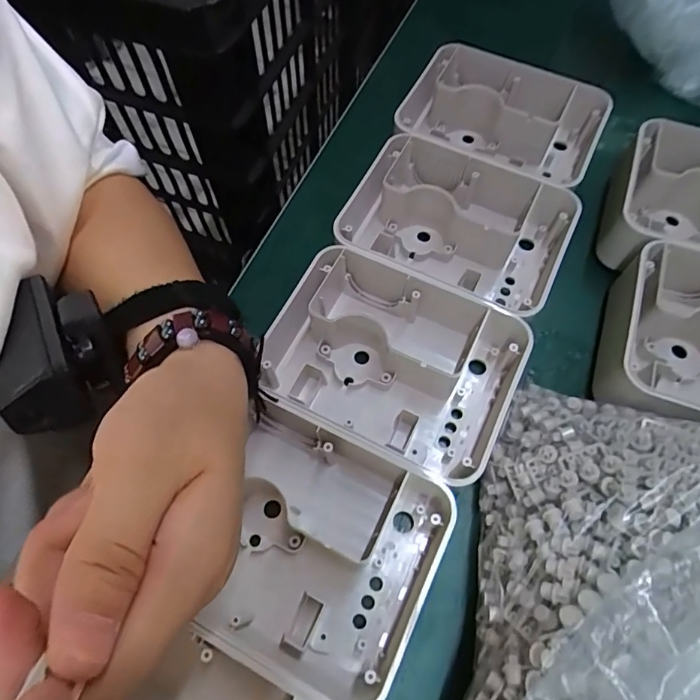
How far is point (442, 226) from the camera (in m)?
0.280
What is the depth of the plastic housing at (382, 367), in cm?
26.5
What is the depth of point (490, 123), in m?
0.315
